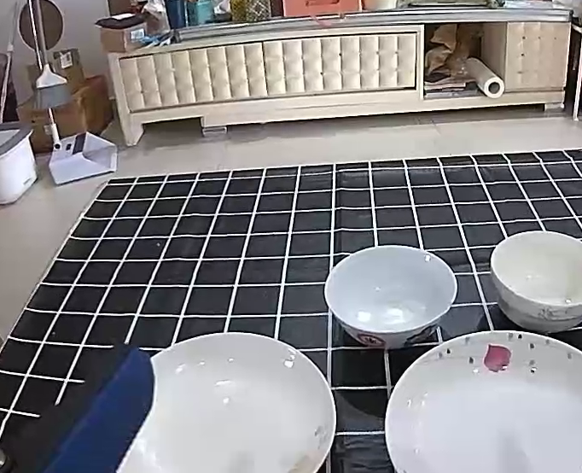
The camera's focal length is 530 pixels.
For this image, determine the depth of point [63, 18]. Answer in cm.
201.3 cm, roughly.
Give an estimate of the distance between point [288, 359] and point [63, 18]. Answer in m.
It comes to 2.155 m.
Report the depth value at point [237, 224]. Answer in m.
Depth: 0.658 m.
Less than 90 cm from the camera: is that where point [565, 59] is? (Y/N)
N
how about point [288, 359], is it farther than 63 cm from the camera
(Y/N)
N
